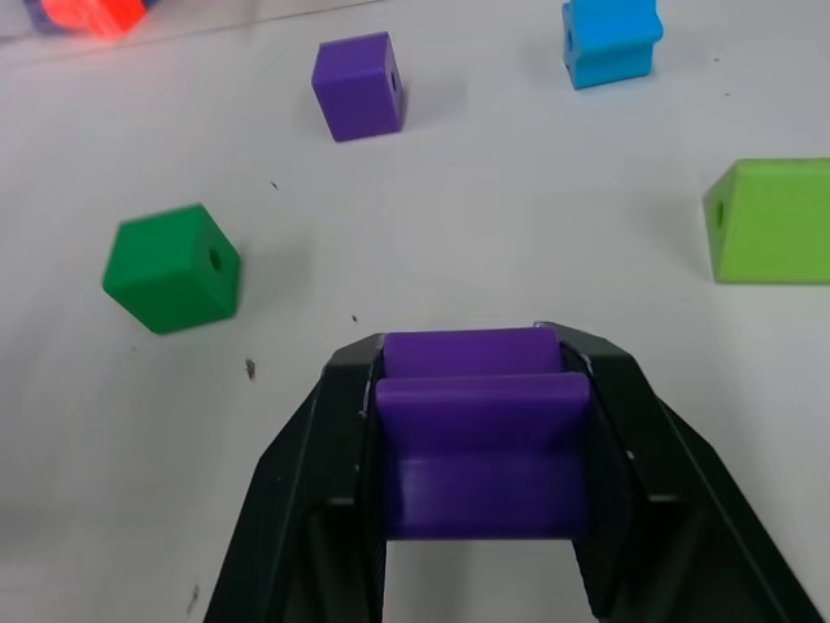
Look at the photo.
Compute the depth of the purple block @ [355, 81] in camera coordinates. Reply in plain English. Answer: About 7.5 in from the camera.
Compute the depth of the green block @ [171, 273] in camera coordinates. Reply in plain English. Answer: About 5.9 in from the camera.
What does the green block @ [171, 273] measure across? Reply in plain English. Answer: Somewhere near 1.7 in.
